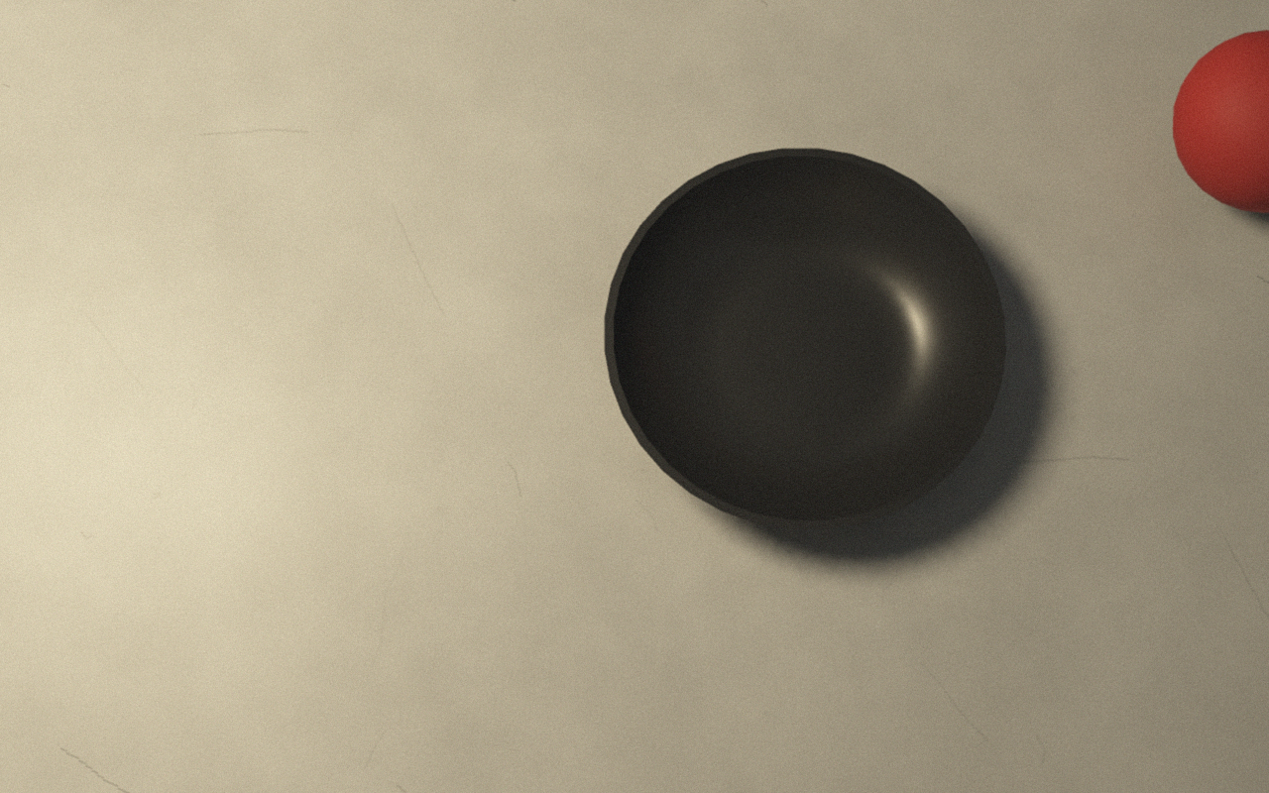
Q: what is distance of the bowl @ 804,338 to the camera
A: 27.3 inches
Q: How much distance separates the camera from the surface at 899,225?
A: 27.3 inches
Q: does the surface at 455,549 exceed 10 inches in distance from the camera
Answer yes or no.
A: yes
Q: The surface at 1247,716 — depth?
A: 26.1 inches
Q: Estimate the real-world distance between the surface at 1204,157 and the bowl @ 804,338.
A: 5.6 inches
Q: Does the surface at 497,271 sit beyond the 50 inches mark from the camera? Answer yes or no.
A: no
